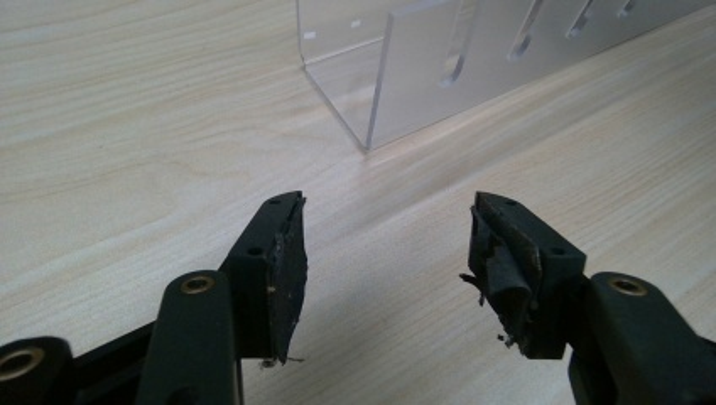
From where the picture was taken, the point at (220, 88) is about 19.2 centimetres away.
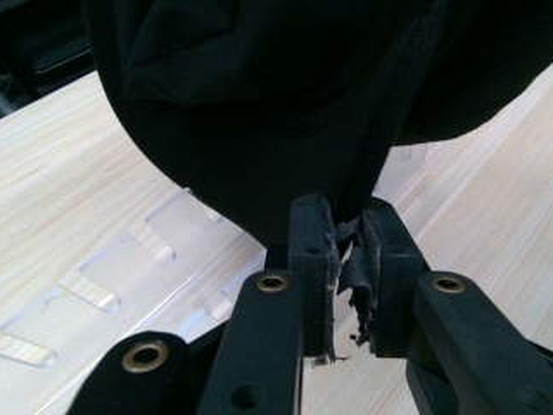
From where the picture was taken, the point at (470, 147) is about 29.7 centimetres away.
